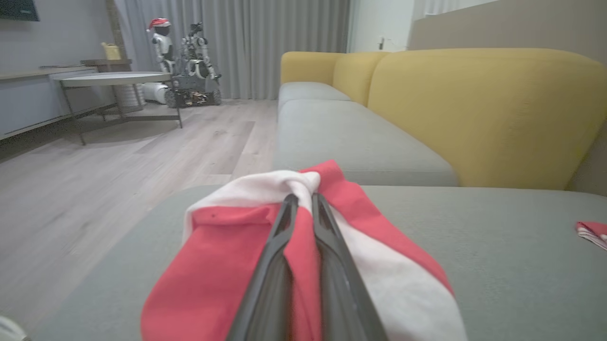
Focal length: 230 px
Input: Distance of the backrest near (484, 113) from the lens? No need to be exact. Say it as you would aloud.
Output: Sixty-six centimetres
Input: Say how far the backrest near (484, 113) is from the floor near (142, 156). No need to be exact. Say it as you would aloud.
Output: One hundred eighty-three centimetres
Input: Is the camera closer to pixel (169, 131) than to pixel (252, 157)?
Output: No
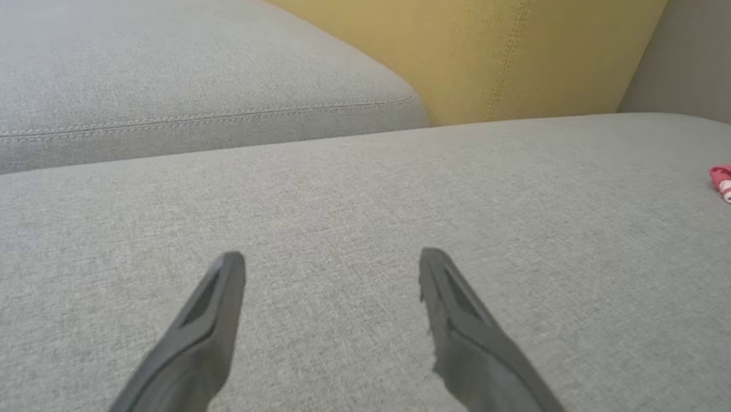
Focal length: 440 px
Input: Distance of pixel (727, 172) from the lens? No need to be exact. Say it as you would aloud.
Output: Thirty-two centimetres
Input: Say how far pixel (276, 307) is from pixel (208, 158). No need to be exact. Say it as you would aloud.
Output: Fifteen centimetres
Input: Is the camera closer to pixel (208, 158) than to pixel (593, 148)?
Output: Yes
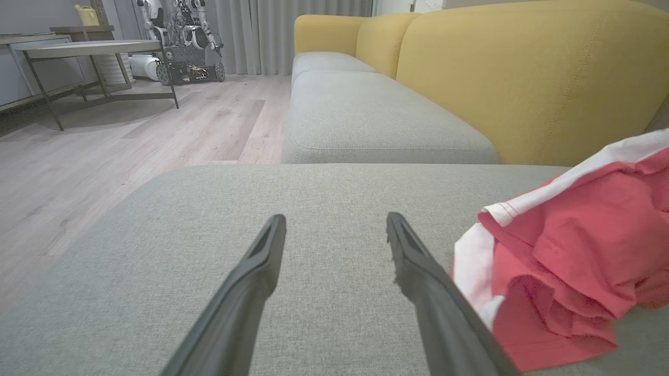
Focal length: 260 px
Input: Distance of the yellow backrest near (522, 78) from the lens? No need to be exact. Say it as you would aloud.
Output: Sixty-three centimetres
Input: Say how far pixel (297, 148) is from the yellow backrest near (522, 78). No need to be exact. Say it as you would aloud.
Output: Sixty centimetres
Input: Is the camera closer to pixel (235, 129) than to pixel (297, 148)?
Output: No
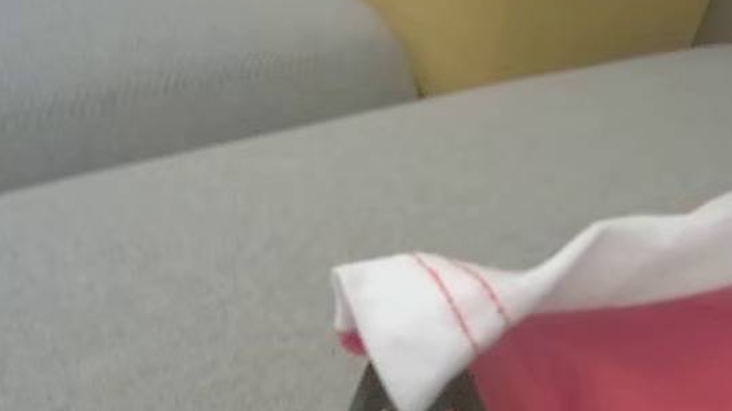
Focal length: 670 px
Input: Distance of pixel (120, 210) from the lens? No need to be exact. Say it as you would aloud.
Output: Twenty-eight centimetres
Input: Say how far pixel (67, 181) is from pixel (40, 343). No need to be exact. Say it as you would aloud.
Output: Eleven centimetres
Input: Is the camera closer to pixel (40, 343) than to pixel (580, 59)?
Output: Yes
